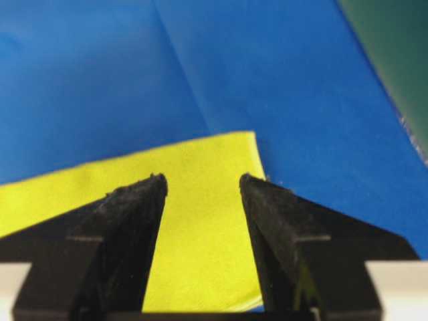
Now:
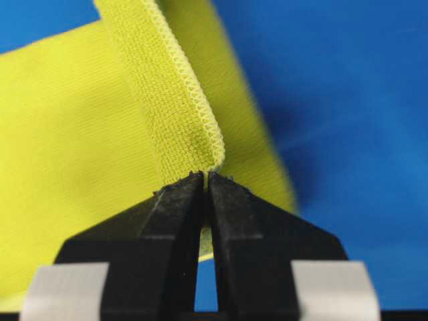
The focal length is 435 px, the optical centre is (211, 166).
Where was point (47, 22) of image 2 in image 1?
[26, 161]
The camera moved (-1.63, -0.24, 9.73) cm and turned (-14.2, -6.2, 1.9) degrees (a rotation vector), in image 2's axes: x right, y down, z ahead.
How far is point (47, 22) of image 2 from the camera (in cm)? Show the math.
Match in image 1: (26, 161)
Lens distortion: small
Without the rotation = (26, 161) rotated by (14.2, 6.2, -1.9) degrees = (73, 58)
Shift in y = 58 − 22 = 36 px
Pixels from centre = 58 − 166 = -108 px
Depth = (focal length × move down − pixels from centre × move ahead) / shift = (435 × (-0.24) − (-108) × 9.73) / 36 = (-104.4 − (-1050.84)) / 36 = 946.44 / 36 = 26.3 cm
